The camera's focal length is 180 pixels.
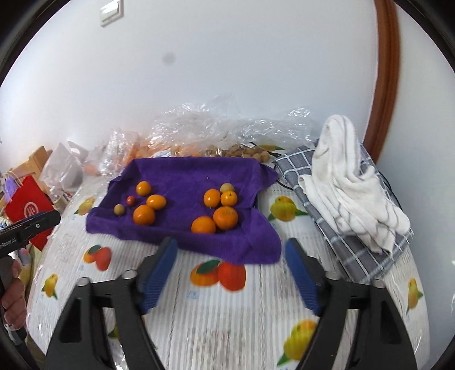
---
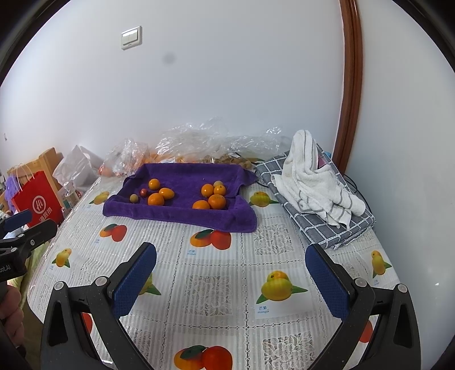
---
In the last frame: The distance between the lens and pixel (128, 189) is 44.8 cm.
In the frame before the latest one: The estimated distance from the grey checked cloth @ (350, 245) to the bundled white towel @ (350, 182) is 10.2 cm.
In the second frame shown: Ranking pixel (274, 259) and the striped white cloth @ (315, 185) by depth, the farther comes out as the striped white cloth @ (315, 185).
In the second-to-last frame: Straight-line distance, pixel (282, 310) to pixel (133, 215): 32.2 cm.
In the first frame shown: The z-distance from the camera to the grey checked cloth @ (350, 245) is 22.7 cm.
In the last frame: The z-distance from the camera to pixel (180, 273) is 28.3 cm.
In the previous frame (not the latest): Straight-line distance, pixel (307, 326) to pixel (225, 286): 13.4 cm.
